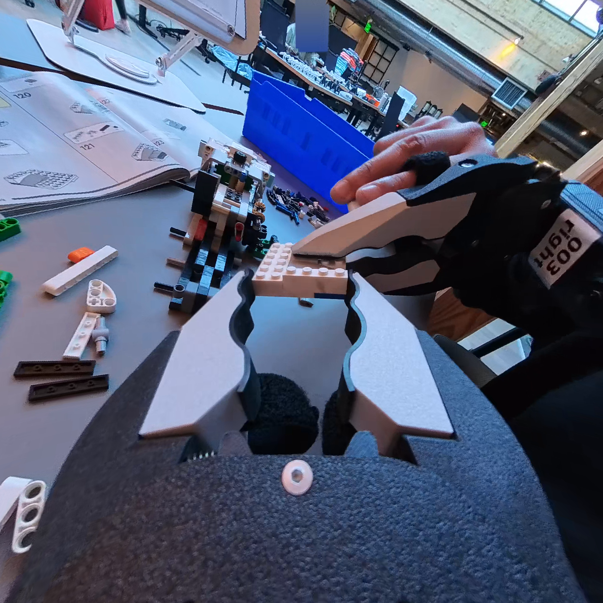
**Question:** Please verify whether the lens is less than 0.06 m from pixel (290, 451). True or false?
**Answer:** false

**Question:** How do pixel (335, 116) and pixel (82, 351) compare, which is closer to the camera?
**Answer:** pixel (82, 351)

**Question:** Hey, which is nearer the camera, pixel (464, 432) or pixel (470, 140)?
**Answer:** pixel (464, 432)

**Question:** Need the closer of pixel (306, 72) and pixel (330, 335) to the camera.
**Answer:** pixel (330, 335)

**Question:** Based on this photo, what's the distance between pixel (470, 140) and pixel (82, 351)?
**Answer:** about 0.276 m

